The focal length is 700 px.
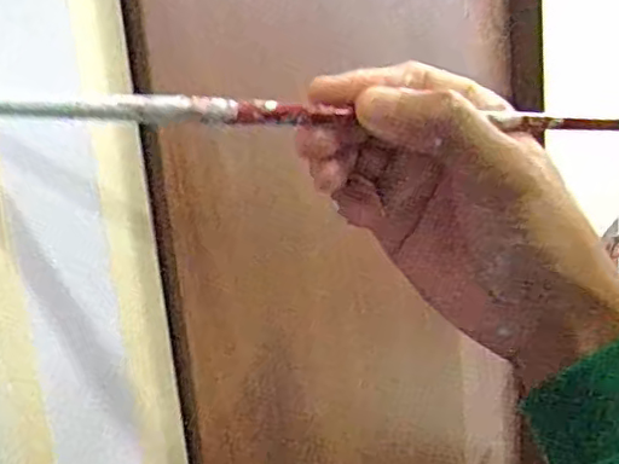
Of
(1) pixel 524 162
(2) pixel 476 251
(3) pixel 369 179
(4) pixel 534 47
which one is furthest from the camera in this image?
(4) pixel 534 47

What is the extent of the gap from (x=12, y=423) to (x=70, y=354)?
31 mm

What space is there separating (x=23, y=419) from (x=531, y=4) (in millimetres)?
508

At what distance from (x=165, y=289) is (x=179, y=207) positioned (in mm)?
35

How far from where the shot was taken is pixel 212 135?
292 millimetres

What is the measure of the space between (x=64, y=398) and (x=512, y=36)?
482mm

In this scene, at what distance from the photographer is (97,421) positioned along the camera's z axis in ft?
0.849

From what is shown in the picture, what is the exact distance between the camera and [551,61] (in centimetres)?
102.1

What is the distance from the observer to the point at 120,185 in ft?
0.871

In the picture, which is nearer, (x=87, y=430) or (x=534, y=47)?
(x=87, y=430)

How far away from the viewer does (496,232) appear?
0.255 m

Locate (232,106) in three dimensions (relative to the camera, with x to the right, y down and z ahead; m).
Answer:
(-0.026, -0.042, 0.233)

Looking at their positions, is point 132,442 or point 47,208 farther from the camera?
point 132,442

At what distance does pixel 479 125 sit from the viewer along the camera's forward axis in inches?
9.26

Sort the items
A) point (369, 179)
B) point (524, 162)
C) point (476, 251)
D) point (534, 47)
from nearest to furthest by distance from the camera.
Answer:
point (524, 162), point (476, 251), point (369, 179), point (534, 47)

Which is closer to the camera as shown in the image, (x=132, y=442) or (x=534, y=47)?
(x=132, y=442)

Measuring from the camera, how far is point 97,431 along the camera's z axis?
0.259m

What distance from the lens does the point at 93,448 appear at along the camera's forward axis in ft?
0.847

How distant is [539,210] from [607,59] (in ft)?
3.005

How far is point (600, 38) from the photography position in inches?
42.95

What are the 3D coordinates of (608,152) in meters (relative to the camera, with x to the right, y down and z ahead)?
(0.434, -0.115, 1.023)

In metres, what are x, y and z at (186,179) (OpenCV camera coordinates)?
(-0.050, -0.022, 0.285)

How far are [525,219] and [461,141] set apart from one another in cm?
3.6
